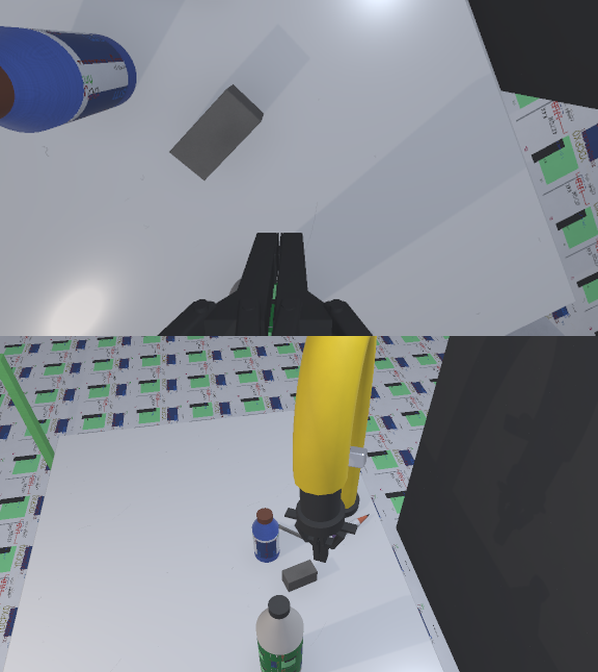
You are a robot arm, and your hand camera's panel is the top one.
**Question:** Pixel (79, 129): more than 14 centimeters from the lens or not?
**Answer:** Yep.

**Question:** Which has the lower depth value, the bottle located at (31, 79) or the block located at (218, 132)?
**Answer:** bottle

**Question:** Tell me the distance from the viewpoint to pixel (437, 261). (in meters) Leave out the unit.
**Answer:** 0.323

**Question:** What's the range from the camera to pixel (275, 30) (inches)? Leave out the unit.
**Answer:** 10.0

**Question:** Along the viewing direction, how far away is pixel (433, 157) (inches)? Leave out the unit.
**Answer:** 11.4

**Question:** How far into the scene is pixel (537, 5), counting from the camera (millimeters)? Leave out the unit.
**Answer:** 621

